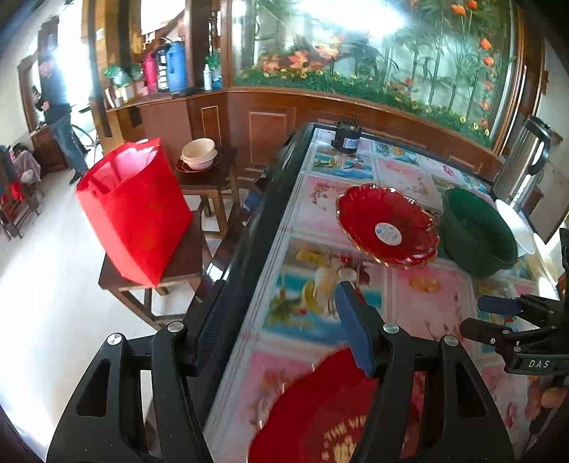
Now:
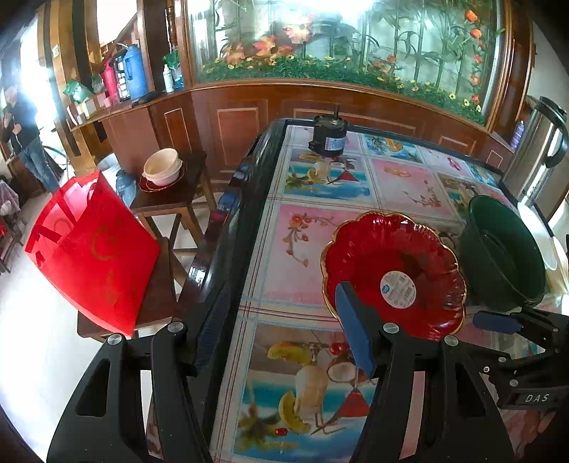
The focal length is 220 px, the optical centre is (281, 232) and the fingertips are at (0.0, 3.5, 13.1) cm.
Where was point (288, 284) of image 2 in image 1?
[313, 218]
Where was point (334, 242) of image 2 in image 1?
[343, 195]
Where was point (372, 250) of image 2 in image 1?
[370, 205]
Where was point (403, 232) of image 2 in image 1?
[393, 197]
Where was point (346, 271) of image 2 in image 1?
[351, 214]
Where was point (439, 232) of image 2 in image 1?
[423, 209]
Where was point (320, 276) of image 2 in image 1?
[334, 213]
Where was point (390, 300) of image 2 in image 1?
[382, 238]
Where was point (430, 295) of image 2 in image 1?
[411, 240]
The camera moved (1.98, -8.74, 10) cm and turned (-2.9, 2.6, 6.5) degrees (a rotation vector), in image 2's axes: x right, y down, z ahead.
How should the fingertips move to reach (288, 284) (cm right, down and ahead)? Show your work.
In image 1: (313, 218)
Lens distortion: small
Without the rotation = (313, 218) rotated by (2.9, -2.6, -6.5) degrees = (301, 204)
Parallax in y = 204 - 284 = -80 px
Pixels from centre = 204 - 232 = -28 px
Depth = (focal length · move down - pixels from centre · move ahead) / parallax = (220 · (-8.74) - (-28) · 10) / (-80) = (-1922.8 - (-280)) / (-80) = -1642.8 / (-80) = 20.5 cm
Right of the camera = (x - centre x) · depth / focal length = (288 - 281) · 20.5 / 220 = 0.7 cm
Down from the camera = (y - centre y) · depth / focal length = (284 - 232) · 20.5 / 220 = 4.8 cm
From the fingertips = (right, down, depth) - fingertips = (0.7, 4.8, 20.5) - (0.0, 3.5, 13.1) = (0.7, 1.3, 7.4) cm
Would closing now pinch that exact spot? no
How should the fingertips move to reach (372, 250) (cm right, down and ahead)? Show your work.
In image 1: (370, 205)
Lens distortion: small
Without the rotation = (370, 205) rotated by (2.9, -2.6, -6.5) degrees = (355, 185)
Parallax in y = 185 - 250 = -65 px
Pixels from centre = 185 - 232 = -47 px
Depth = (focal length · move down - pixels from centre · move ahead) / parallax = (220 · (-8.74) - (-47) · 10) / (-65) = (-1922.8 - (-470)) / (-65) = -1452.8 / (-65) = 22.4 cm
Right of the camera ≈ 9.8 cm
Down from the camera ≈ 1.9 cm
From the fingertips = (right, down, depth) - fingertips = (9.8, 1.9, 22.4) - (0.0, 3.5, 13.1) = (9.8, -1.6, 9.3) cm
Would closing now pinch that exact spot? no
